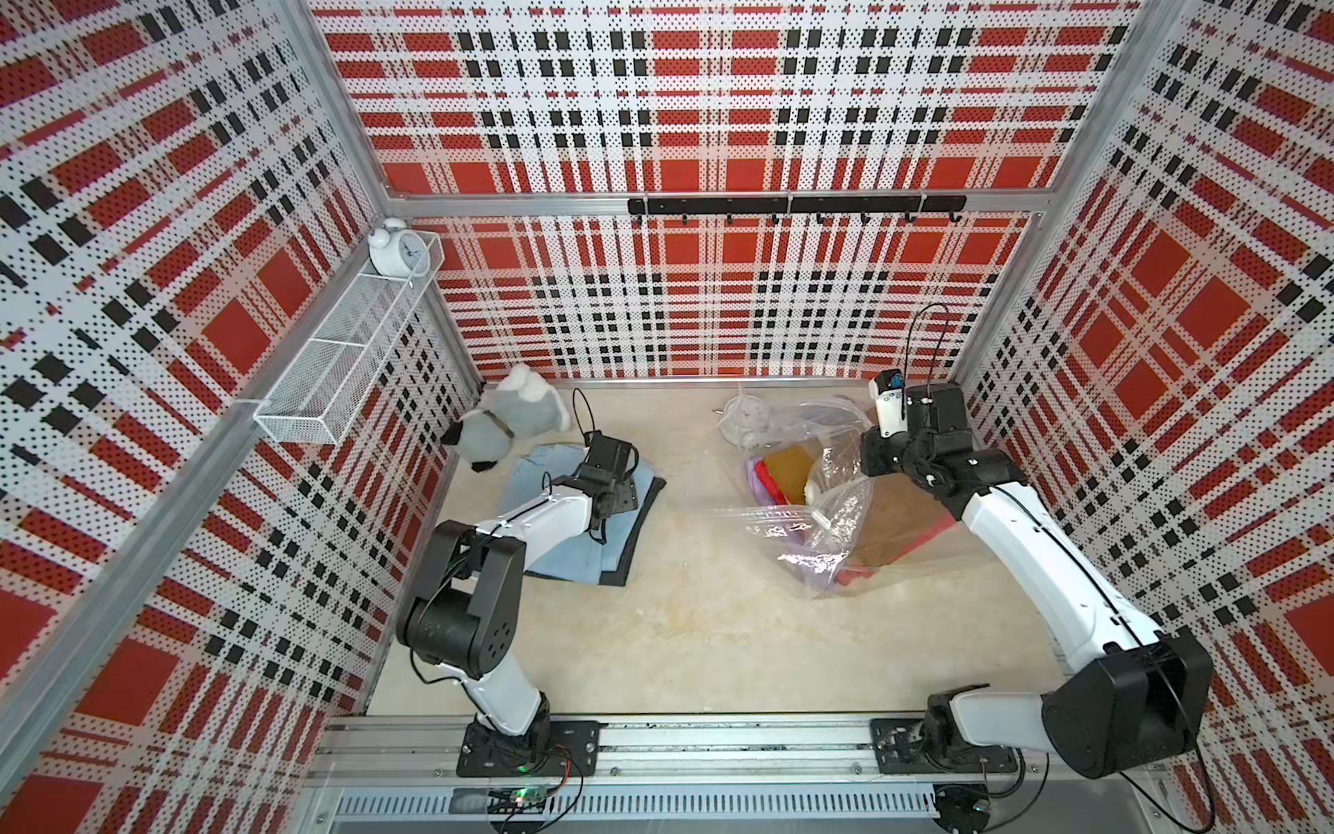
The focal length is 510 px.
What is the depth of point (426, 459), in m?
1.081
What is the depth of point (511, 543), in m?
0.500
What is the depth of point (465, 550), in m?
0.520
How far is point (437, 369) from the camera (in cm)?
112.4
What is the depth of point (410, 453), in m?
1.013
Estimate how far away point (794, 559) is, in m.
0.781
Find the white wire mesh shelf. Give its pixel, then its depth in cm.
(318, 399), 69.8 cm
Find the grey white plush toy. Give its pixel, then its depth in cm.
(525, 402), 107.8 cm
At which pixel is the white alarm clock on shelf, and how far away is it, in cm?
(396, 251), 81.1 cm
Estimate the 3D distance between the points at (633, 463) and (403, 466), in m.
0.501
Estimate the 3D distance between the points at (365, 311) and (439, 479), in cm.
42.8
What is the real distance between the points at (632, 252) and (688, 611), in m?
0.694
